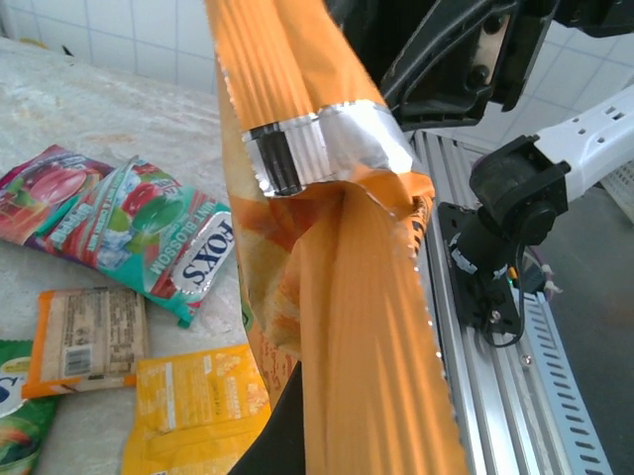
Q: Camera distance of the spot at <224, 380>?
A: 27.2 cm.
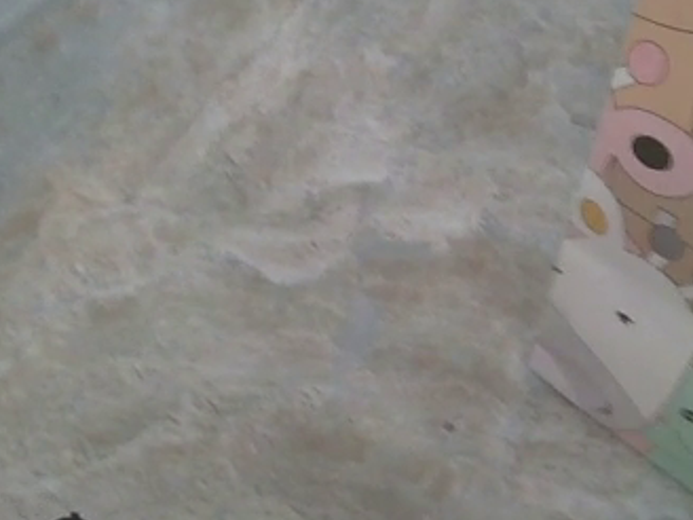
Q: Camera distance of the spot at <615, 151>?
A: 16.0 cm.
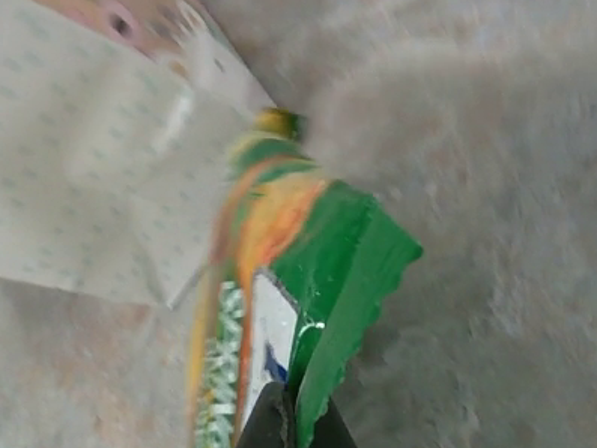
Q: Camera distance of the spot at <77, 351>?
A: 34.5 cm.
